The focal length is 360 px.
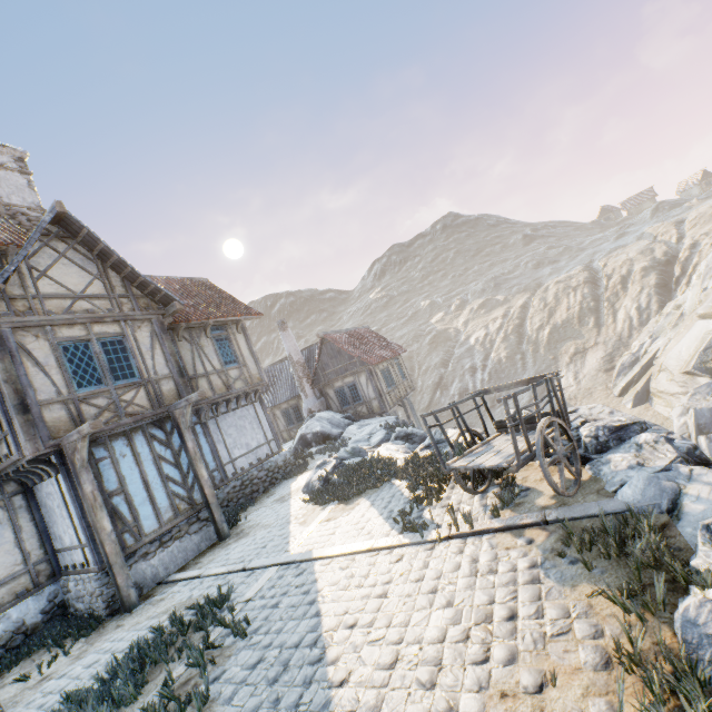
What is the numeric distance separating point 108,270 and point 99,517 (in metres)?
6.78

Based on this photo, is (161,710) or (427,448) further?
(427,448)

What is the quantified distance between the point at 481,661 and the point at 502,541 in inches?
73.9

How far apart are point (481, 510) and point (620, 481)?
2.09 meters

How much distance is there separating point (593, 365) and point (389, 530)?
37651mm

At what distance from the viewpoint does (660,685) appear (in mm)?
2613

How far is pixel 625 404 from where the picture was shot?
1149 inches

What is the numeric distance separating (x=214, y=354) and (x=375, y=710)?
12.4 m

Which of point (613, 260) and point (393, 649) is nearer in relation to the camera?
point (393, 649)

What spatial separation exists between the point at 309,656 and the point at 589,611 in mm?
3170

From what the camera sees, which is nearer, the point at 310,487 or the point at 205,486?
the point at 205,486

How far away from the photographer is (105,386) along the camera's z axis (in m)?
9.25

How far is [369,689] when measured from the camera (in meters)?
3.55

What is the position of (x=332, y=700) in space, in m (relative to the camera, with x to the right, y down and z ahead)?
(-0.24, 3.48, 3.60)

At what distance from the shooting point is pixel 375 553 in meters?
6.06

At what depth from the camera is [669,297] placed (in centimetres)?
3650

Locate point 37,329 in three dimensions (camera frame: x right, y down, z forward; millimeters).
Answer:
(-7610, -624, 8500)

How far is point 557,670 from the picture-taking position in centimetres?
301

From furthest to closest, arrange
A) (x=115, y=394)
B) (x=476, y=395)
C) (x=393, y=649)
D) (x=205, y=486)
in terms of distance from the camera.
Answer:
(x=205, y=486), (x=115, y=394), (x=476, y=395), (x=393, y=649)

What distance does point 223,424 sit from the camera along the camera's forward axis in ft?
45.0

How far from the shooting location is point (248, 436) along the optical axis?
14.5 meters

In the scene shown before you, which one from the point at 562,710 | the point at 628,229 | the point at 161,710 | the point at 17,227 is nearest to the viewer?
the point at 562,710

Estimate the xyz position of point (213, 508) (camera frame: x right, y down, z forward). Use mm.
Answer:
(-4038, 4320, 10055)
